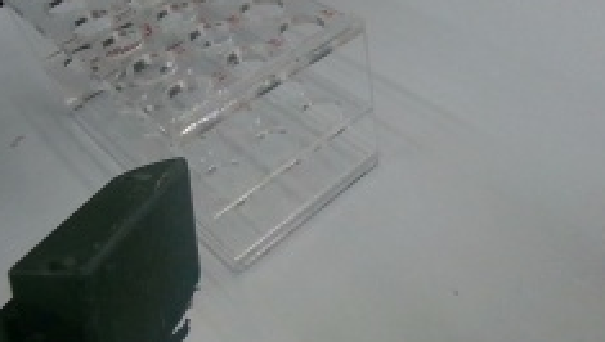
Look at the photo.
**Question:** Determine whether point (500,338) or point (405,181) is closer to the camera.
**Answer:** Point (500,338).

**Question:** please estimate depth for point (55,201)
**Answer:** Approx. 26.6cm.

**Question:** Tell me the distance from the viewpoint to point (163,45).
**Answer:** Approx. 21.3cm.

**Question:** Is the separation between point (418,101) and the camera under 60cm?
**Answer:** Yes.

**Question:** What's the camera depth reading for point (405,183)?
**Answer:** Approx. 23.7cm.

**Question:** Point (405,181) from point (500,338), distance?
**Answer:** Approx. 8.1cm.

**Question:** What is the direct line distance between point (55,201) and point (163,45)?
**Answer:** Approx. 10.1cm.

